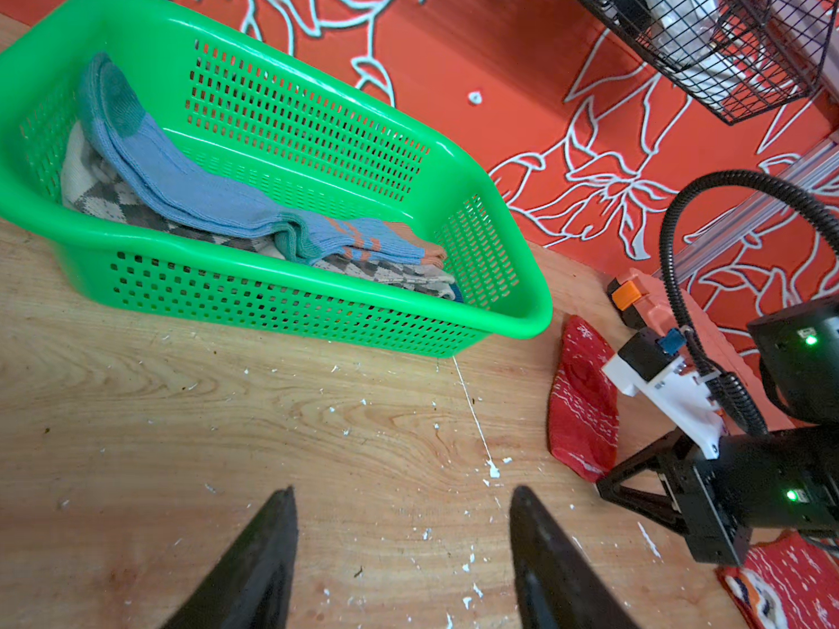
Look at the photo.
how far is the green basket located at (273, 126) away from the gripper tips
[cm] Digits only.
37
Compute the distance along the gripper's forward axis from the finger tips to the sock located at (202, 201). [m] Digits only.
0.19
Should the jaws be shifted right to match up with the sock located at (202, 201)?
No.
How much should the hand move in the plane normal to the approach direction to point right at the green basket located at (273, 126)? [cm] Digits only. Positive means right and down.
[-12, -6]
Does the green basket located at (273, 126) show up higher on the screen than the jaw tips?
Yes.
